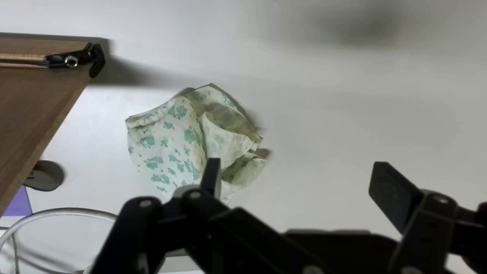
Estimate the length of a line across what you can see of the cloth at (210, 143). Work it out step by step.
Physical span ≈ 16.4 cm
Edge pixels: (143, 177), (253, 122)
Span in pixels = √((253 − 143)² + (177 − 122)²) = 123 px
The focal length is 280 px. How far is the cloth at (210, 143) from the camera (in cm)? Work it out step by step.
Distance from the camera = focal length × physical span / span in pixels = 280 × 16.4 / 123 = 37.3 cm
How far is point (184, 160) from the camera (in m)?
0.33
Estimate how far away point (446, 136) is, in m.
0.43
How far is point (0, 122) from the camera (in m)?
0.23
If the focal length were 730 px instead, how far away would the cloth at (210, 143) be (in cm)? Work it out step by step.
Distance from the camera = focal length × physical span / span in pixels = 730 × 16.4 / 123 = 97.3 cm
